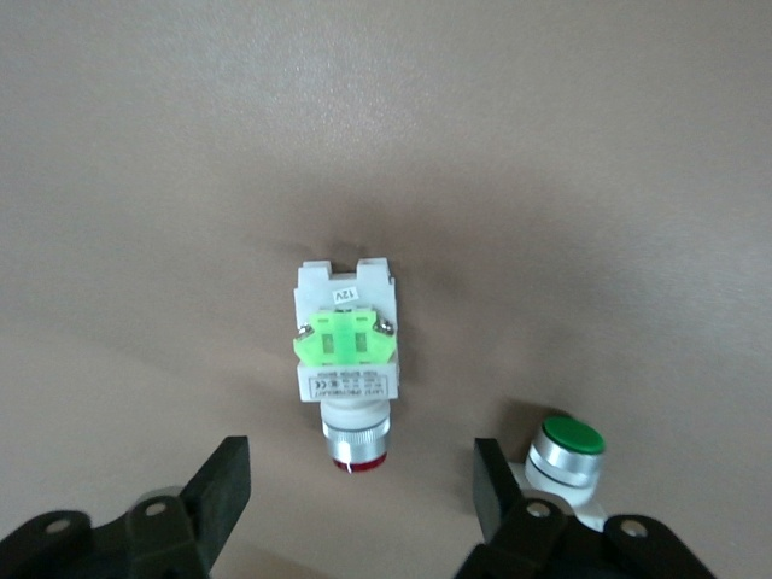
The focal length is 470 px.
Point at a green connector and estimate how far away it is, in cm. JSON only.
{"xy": [335, 338], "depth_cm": 17.3}
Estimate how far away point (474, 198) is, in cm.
18.2
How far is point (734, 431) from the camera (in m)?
0.205
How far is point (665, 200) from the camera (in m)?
0.180
